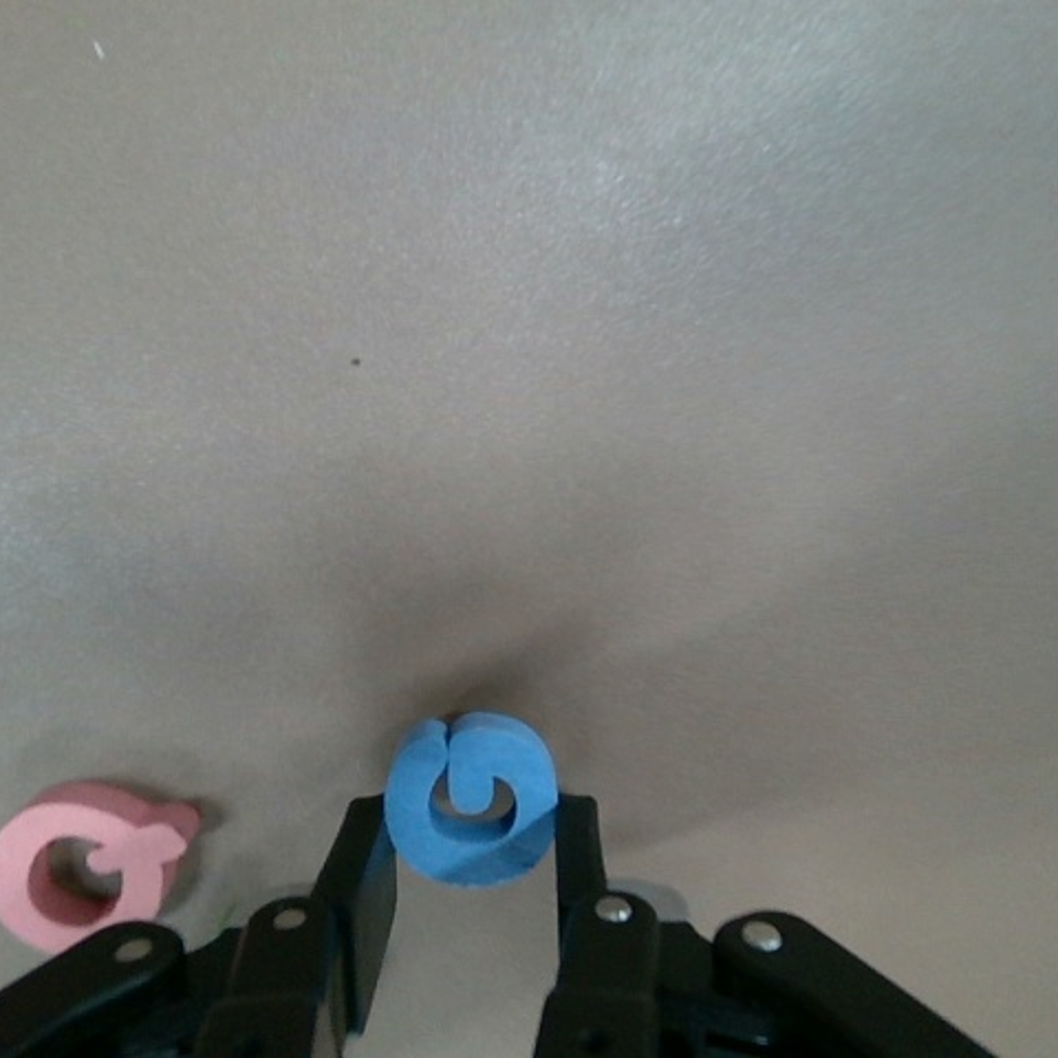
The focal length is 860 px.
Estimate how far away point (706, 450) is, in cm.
15.6
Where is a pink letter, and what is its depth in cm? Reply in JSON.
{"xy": [89, 865], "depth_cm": 15.8}
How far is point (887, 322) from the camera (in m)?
0.154
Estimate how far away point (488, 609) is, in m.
0.160
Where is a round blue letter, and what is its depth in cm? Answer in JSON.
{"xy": [468, 801], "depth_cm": 14.6}
